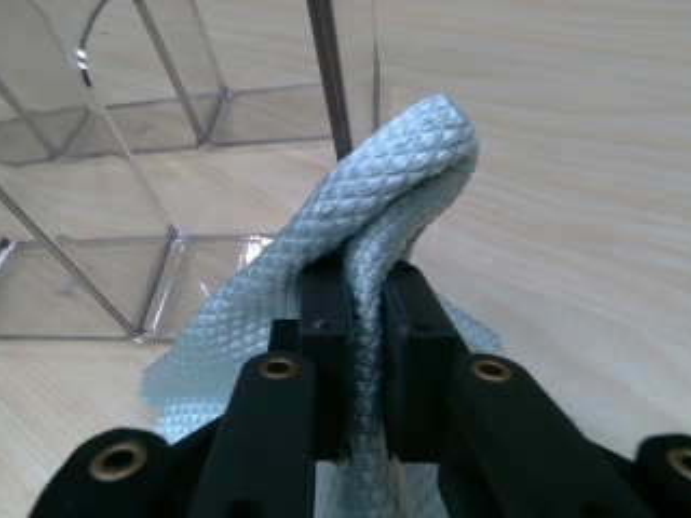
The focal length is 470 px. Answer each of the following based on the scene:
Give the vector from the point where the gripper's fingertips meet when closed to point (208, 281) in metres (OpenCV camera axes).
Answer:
(-0.052, 0.002, 0.061)

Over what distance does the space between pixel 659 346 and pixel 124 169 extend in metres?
0.224

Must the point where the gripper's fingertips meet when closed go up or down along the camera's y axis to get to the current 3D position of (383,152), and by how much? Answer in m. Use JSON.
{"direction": "up", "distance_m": 0.026}

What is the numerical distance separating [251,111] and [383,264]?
0.171 m

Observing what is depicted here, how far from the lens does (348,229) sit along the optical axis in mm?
90

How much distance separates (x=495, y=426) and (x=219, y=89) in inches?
9.43

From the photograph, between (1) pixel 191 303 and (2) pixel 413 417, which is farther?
(1) pixel 191 303

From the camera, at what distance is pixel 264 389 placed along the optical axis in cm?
6.3

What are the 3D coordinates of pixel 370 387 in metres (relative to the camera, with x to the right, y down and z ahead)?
(0.004, 0.023, 0.085)

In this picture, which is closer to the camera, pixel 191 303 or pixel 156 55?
pixel 191 303

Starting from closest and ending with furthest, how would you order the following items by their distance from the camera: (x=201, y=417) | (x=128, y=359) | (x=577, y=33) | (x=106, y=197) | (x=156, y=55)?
(x=201, y=417)
(x=128, y=359)
(x=106, y=197)
(x=577, y=33)
(x=156, y=55)

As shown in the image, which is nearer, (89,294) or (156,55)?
(89,294)

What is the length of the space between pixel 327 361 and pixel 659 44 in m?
0.234

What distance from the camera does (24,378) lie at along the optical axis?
0.158 m

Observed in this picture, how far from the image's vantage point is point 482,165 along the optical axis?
191mm

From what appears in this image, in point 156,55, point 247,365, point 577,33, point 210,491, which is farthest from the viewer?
point 156,55

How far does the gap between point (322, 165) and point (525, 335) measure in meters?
0.107

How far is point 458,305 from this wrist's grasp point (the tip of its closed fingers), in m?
0.056

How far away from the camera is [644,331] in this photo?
14.3 centimetres

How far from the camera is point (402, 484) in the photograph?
8.4cm

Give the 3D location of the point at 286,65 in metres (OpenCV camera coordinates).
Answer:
(-0.033, -0.106, 0.254)

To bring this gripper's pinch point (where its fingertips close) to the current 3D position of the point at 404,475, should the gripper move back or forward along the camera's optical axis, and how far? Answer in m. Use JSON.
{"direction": "back", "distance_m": 0.029}

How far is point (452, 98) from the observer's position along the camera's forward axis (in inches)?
8.59

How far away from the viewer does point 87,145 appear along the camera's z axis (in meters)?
0.238

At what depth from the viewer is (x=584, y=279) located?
0.155 meters

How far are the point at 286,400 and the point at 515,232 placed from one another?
0.130 meters

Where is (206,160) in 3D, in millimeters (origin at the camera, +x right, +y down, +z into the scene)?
(-66, -46, 216)
